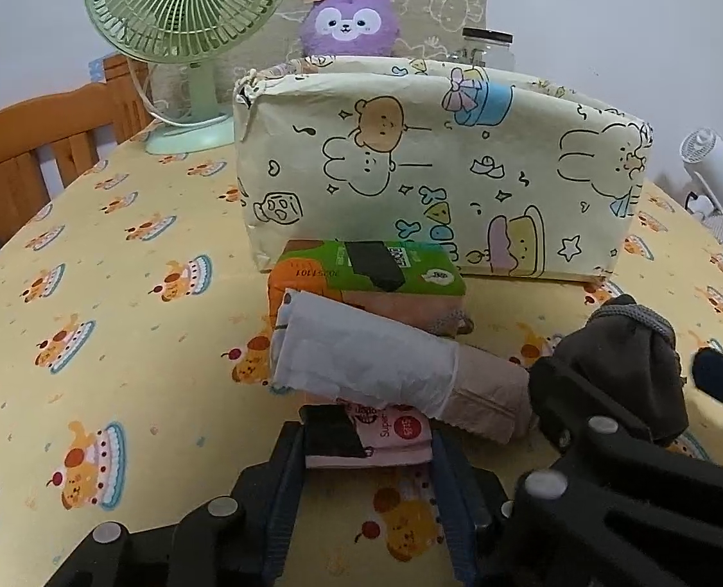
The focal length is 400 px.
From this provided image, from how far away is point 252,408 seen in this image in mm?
137

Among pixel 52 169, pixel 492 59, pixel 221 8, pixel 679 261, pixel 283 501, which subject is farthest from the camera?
pixel 52 169

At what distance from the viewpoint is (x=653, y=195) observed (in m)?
0.347

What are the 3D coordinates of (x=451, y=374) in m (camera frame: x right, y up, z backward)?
(0.028, -0.025, -0.117)

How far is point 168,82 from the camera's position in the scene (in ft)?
1.797

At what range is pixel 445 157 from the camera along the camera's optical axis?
6.24 inches

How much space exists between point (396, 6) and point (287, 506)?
66.2 centimetres

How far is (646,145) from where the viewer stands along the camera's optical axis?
0.143 meters

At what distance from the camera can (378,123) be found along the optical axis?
149mm

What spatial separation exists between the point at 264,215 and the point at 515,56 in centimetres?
60.6

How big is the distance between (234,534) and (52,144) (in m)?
0.828

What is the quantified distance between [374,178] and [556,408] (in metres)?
0.116

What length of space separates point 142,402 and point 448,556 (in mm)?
125

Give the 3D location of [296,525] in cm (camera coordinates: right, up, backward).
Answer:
(-2.0, -6.8, -10.2)

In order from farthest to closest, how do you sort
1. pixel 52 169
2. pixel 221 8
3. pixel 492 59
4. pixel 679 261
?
pixel 52 169 → pixel 492 59 → pixel 221 8 → pixel 679 261

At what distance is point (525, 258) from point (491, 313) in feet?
0.116

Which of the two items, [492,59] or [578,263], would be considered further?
[492,59]

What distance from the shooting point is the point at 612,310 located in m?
0.127

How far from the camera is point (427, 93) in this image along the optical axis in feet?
0.458

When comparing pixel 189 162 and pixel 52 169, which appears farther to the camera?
pixel 52 169

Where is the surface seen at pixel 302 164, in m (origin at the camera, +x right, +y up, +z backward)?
(-0.024, 0.054, -0.159)

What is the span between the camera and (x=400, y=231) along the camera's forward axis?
181 mm

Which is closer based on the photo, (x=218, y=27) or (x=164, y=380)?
(x=164, y=380)
